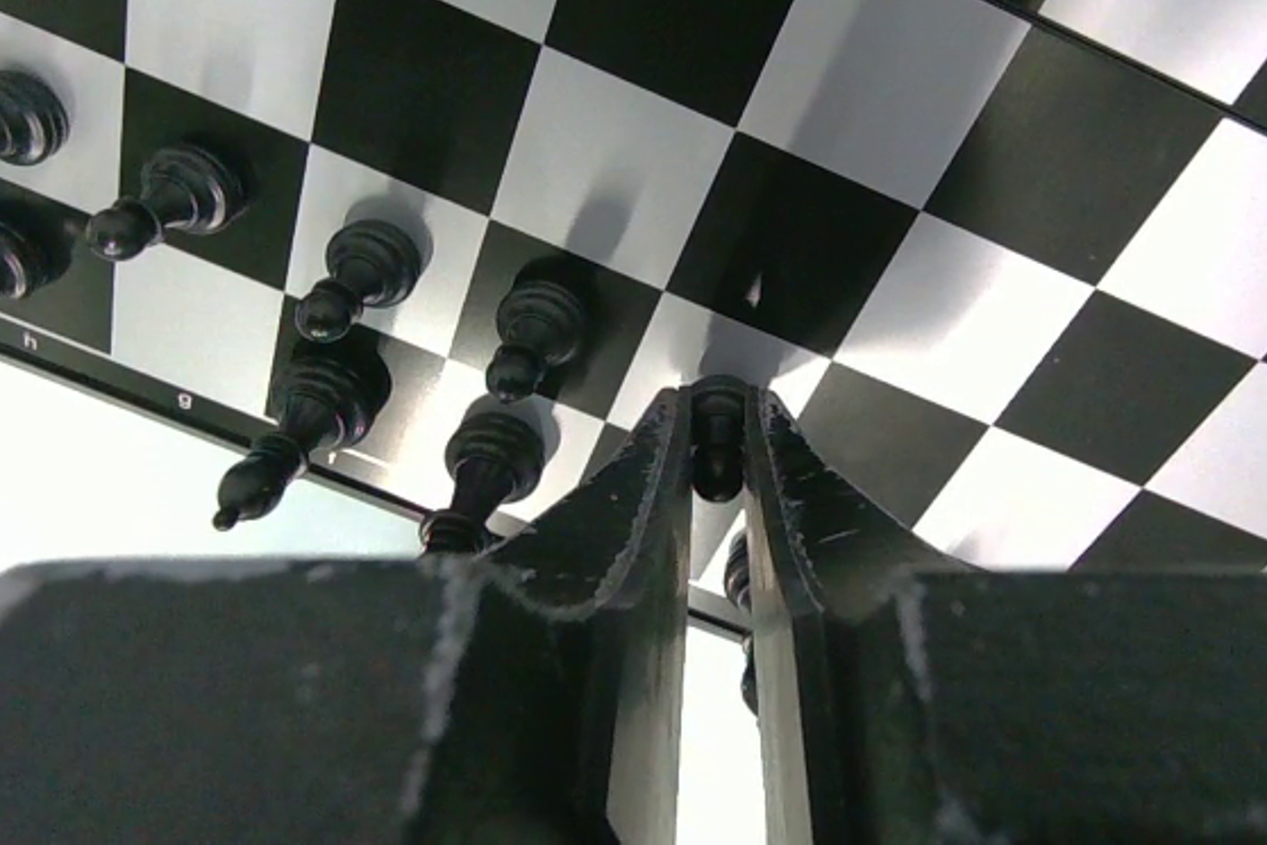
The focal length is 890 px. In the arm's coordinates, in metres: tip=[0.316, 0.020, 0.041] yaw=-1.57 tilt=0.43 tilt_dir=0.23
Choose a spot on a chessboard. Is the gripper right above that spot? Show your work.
Chessboard: at (954, 107)
Going straight down, the gripper lands at: (718, 405)
Offset right in the picture ~ 0.034 m
Offset up in the picture ~ 0.049 m
Picture right, in the arm's axes = (cos(yaw), sin(yaw)) = (cos(-1.57), sin(-1.57)) = (0.001, -1.000)
Picture up, in the arm's axes = (-sin(yaw), cos(yaw)) = (1.000, 0.001)
Move = offset right * picture right + offset up * picture up = 0.034 * (0.001, -1.000) + 0.049 * (1.000, 0.001) = (0.049, -0.034) m
Target = tip + move = (0.316, 0.020) + (0.049, -0.034) = (0.365, -0.014) m
Distance to move = sqrt(0.049**2 + (-0.034)**2) = 0.060 m
Lined up (within 0.02 m)? 0.060 >= 0.02, so no
